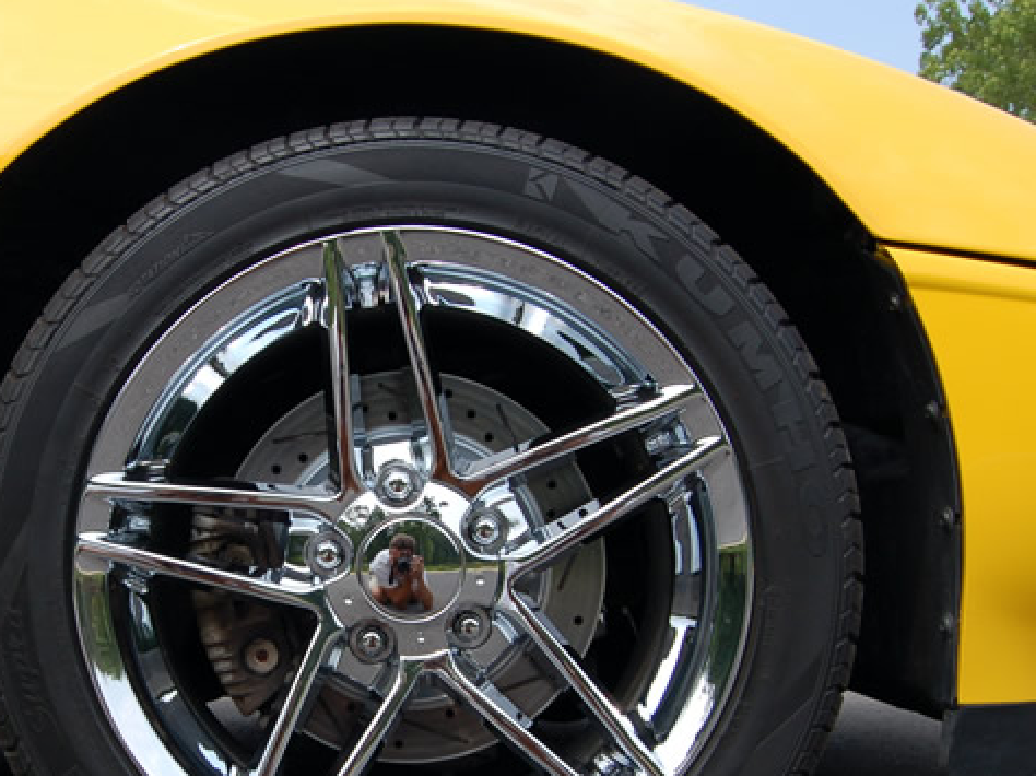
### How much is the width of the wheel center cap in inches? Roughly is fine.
3 inches

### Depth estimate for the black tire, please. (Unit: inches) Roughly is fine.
46 inches

